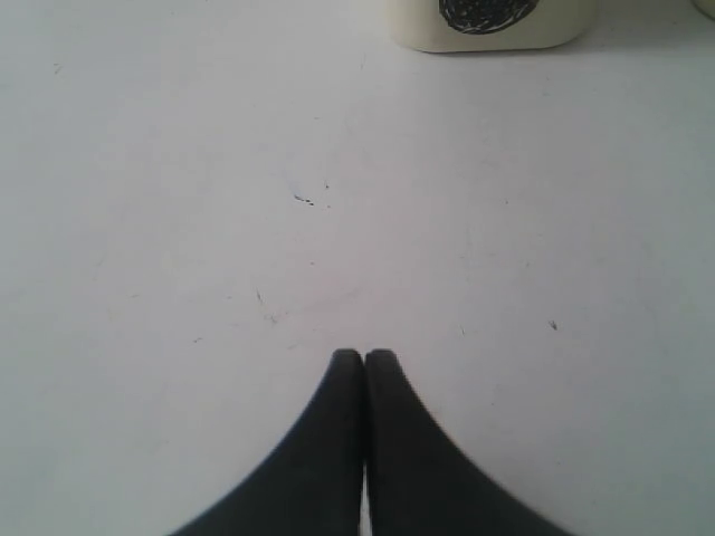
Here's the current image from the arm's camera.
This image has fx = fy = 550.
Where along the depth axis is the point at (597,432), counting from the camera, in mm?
About 212mm from the camera.
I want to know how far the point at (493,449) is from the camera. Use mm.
Maybe 210mm.
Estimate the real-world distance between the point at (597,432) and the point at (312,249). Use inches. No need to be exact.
About 6in, straight-line.
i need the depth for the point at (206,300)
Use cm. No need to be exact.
That's 27cm.
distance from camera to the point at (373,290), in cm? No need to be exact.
It's about 26cm away.
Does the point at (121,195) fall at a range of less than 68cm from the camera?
yes
